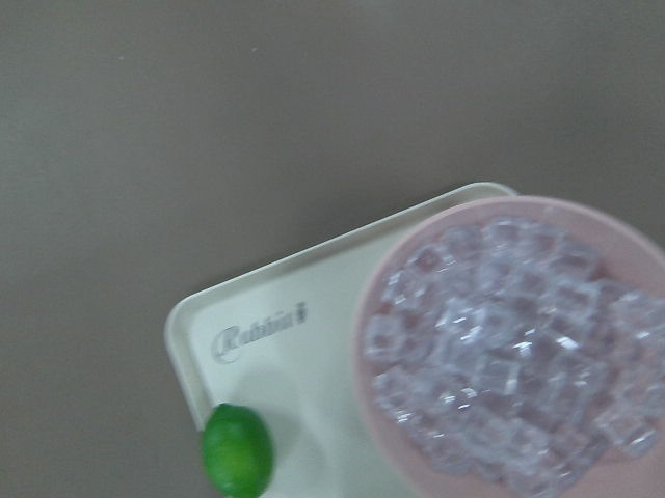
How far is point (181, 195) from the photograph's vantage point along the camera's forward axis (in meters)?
0.416

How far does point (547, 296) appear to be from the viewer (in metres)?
0.312

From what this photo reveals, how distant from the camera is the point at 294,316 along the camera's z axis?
1.290 ft

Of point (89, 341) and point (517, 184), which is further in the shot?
point (89, 341)

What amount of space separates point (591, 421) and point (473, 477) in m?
0.082

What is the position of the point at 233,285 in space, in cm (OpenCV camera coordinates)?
(-8.2, 2.8, 39.8)

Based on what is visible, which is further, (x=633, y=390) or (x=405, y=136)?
(x=405, y=136)

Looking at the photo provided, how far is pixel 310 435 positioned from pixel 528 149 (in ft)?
0.926

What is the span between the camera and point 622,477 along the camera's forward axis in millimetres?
280

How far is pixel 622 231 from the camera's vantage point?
274 millimetres

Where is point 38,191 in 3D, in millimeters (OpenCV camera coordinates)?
(-267, -55, 437)

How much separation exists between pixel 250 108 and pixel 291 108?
35 millimetres

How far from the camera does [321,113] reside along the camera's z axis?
0.400 metres

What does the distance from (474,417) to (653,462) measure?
0.099m

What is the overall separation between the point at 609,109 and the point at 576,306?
163 mm

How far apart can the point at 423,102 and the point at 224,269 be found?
0.212 metres

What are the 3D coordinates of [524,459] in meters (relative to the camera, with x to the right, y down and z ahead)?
(0.118, 0.128, 0.298)

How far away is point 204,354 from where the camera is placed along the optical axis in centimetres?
40.3

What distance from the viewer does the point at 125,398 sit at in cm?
41.4

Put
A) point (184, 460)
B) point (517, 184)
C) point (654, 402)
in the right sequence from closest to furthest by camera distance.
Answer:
point (654, 402) < point (517, 184) < point (184, 460)

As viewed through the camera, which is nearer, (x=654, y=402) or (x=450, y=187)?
(x=654, y=402)

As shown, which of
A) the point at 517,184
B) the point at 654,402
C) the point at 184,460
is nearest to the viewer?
the point at 654,402

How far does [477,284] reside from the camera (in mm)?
315
